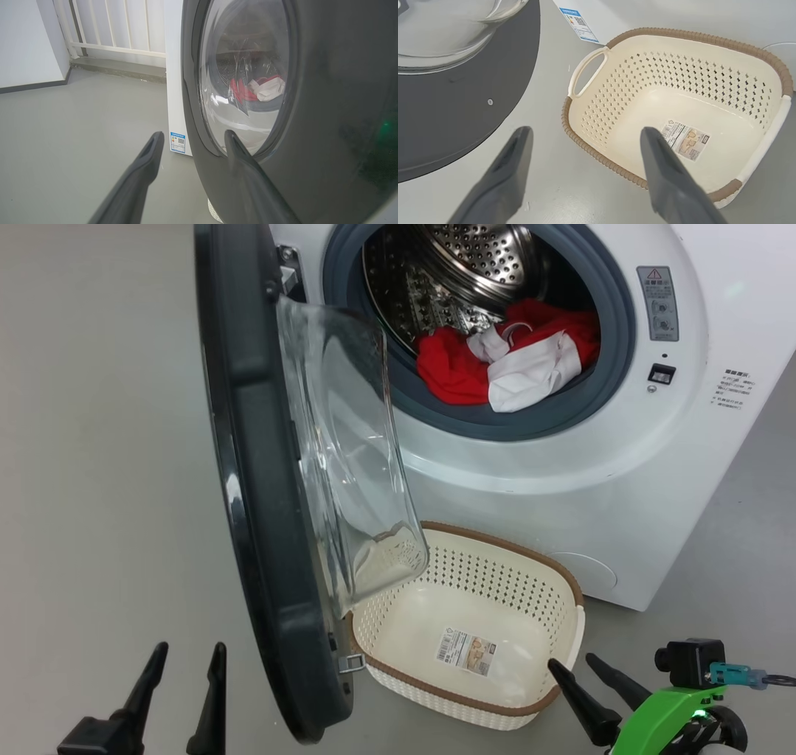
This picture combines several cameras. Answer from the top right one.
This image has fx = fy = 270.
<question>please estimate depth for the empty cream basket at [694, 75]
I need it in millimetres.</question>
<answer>517 mm</answer>
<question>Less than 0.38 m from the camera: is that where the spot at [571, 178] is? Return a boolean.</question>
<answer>False</answer>
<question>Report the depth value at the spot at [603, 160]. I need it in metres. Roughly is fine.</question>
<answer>0.40 m</answer>
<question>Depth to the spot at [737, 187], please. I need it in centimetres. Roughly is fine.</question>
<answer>30 cm</answer>
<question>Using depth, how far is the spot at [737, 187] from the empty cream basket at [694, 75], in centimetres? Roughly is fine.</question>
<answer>26 cm</answer>
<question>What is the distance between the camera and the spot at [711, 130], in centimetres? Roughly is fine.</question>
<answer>51 cm</answer>
